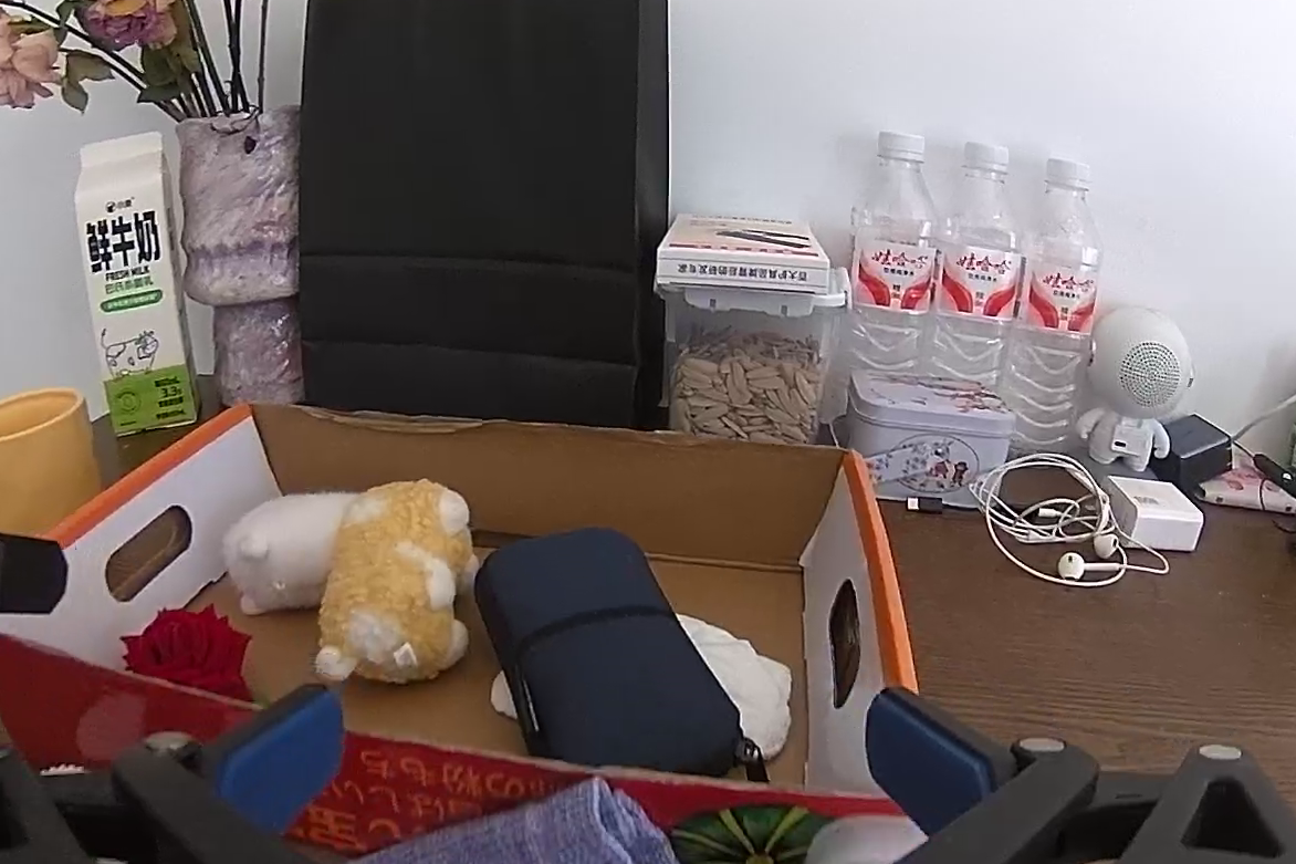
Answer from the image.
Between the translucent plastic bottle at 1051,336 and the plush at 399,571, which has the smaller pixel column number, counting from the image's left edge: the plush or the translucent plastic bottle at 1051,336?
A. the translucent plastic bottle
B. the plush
B. the plush
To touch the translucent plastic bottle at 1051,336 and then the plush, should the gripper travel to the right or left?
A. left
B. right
A. left
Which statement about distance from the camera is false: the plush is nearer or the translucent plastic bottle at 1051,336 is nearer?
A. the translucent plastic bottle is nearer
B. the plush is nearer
A. the translucent plastic bottle is nearer
